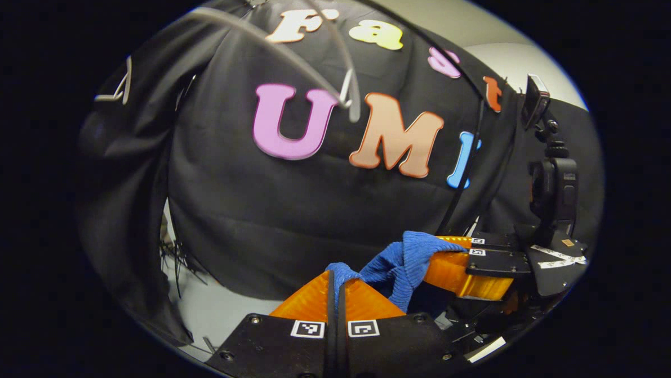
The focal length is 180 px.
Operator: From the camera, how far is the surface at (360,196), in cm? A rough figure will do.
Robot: 55 cm
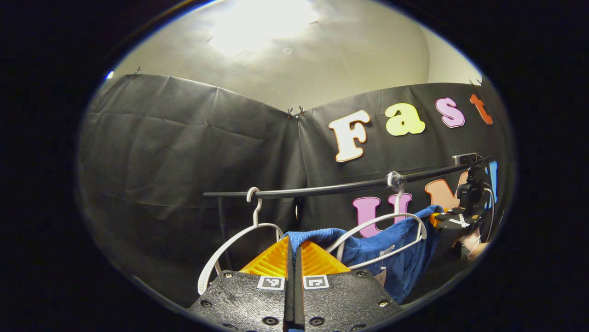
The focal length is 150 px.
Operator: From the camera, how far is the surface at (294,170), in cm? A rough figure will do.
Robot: 91 cm
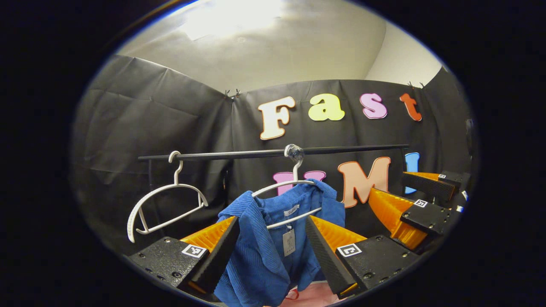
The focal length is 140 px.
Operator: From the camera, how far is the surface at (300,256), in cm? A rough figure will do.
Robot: 23 cm
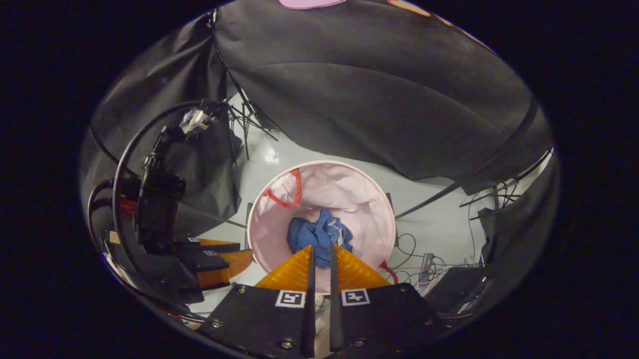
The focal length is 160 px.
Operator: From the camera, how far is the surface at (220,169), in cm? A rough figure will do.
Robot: 62 cm
